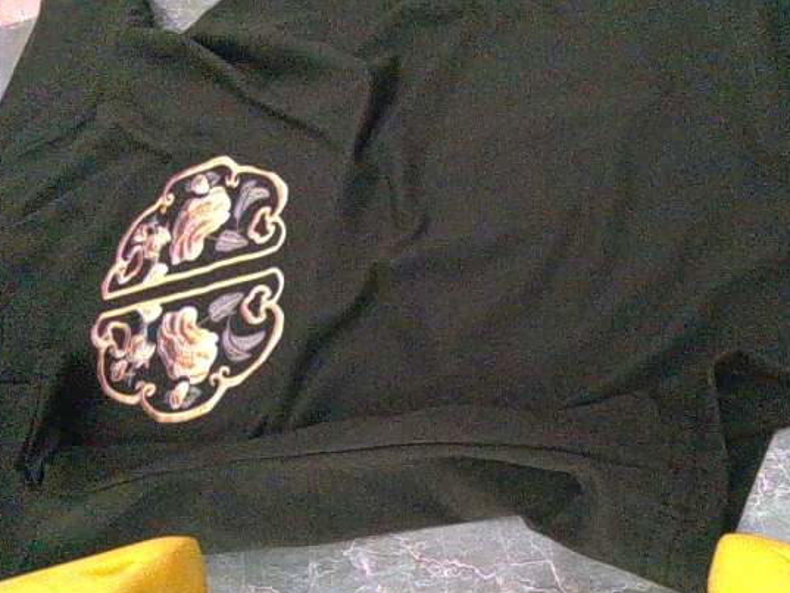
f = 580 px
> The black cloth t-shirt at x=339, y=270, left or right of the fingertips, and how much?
left by 2.3 in
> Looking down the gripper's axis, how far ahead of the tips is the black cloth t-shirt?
7.9 in
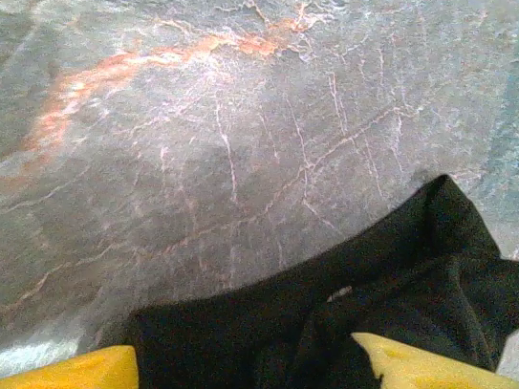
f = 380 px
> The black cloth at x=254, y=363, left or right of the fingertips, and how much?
right by 0.2 in
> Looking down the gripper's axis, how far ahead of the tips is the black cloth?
1.1 in
